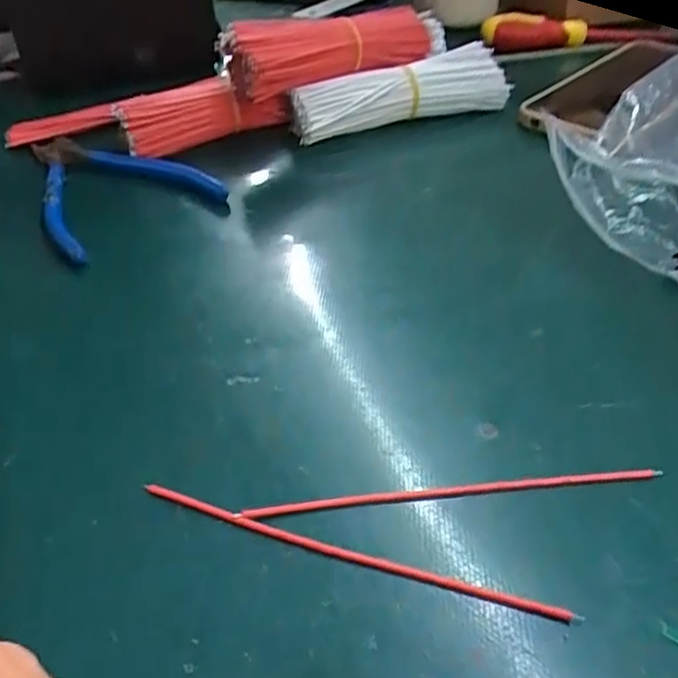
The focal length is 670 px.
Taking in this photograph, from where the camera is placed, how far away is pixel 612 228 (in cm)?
34.3

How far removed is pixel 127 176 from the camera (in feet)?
1.37

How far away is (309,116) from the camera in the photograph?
1.369 ft

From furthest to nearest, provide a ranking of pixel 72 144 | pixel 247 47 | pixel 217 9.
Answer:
pixel 217 9 > pixel 72 144 > pixel 247 47

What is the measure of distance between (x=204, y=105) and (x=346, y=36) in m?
0.10

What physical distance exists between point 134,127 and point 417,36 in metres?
0.20

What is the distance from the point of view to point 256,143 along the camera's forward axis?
44.1 centimetres

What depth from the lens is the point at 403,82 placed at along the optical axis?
0.43m

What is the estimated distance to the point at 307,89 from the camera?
1.386 feet

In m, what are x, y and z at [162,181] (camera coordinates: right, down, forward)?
(-0.107, -0.096, 0.406)

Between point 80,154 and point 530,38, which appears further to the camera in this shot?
point 530,38

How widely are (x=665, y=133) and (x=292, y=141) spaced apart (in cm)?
22.0

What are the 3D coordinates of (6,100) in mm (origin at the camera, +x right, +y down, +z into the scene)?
(-284, -204, 572)

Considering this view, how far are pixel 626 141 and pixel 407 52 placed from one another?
182mm

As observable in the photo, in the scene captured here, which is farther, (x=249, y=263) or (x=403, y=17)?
(x=403, y=17)

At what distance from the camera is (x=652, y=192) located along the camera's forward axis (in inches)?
13.43

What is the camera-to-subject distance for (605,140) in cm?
36.5

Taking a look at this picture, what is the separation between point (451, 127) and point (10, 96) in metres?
0.37

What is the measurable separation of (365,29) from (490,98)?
0.10 meters

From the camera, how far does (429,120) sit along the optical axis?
1.490ft

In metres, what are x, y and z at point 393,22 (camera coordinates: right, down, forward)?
(0.037, -0.215, 0.455)

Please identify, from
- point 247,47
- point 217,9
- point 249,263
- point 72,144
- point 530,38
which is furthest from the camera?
point 217,9

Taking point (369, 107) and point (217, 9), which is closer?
point (369, 107)
